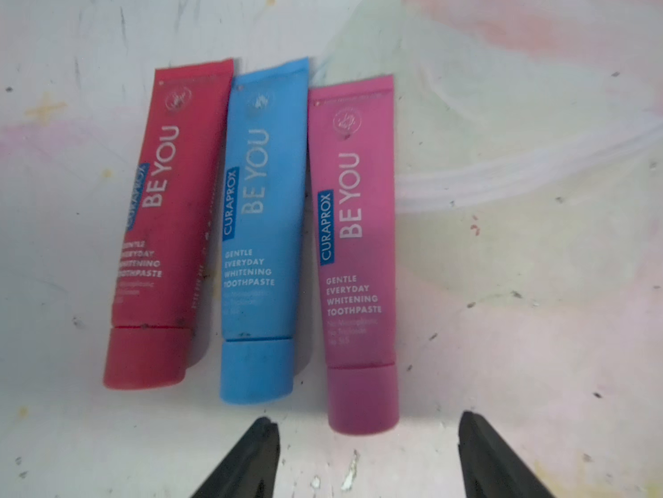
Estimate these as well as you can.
If this photo were flipped top-to-bottom, would the pink plastic toothpaste tube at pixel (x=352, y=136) be to the left or right of the red cap at pixel (x=147, y=352)?
a: right
b: left
a

Sliding the red cap at pixel (x=147, y=352) straight sideways in the image until it meets the pink plastic toothpaste tube, which direction would it travel: right or left?
a: left
b: right
b

